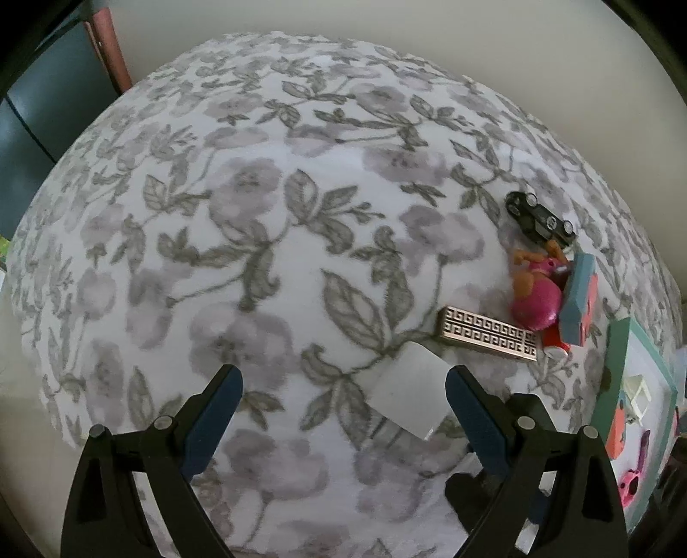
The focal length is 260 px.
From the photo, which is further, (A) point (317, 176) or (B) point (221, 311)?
(A) point (317, 176)

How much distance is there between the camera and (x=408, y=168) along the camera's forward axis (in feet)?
0.650

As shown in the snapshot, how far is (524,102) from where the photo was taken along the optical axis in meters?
0.268

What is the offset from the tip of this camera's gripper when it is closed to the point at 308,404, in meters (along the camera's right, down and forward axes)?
(-0.020, 0.029, 0.015)

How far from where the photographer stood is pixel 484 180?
20.1 cm

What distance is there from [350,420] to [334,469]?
0.033 m

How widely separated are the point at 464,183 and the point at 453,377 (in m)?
0.175

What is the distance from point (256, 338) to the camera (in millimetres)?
155

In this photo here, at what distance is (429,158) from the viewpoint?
0.665ft

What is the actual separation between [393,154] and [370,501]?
262 millimetres

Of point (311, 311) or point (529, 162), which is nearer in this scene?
point (311, 311)

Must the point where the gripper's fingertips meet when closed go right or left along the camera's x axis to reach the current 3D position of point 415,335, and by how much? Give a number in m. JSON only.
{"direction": "right", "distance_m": 0.046}

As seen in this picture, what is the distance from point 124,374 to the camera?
14.0cm

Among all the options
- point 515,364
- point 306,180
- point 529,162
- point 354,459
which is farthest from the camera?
point 529,162

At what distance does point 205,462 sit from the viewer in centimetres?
6.7

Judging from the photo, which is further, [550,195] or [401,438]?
[550,195]

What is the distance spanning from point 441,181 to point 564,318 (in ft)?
0.476

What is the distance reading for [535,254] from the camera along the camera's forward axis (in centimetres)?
16.3

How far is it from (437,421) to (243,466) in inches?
4.69

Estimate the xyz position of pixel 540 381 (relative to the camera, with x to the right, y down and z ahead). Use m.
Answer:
(0.153, 0.066, 0.153)

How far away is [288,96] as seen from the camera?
230 mm

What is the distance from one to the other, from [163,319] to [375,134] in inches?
9.23

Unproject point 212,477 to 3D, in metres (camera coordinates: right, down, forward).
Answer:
(-0.084, 0.118, 0.126)

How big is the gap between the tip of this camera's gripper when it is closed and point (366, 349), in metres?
0.030

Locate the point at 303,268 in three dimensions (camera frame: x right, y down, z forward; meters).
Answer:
(-0.025, -0.018, 0.170)

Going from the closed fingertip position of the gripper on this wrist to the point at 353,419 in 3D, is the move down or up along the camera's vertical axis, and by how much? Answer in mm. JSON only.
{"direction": "down", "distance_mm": 39}

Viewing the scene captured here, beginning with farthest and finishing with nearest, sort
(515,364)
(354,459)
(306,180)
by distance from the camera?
(306,180) → (515,364) → (354,459)
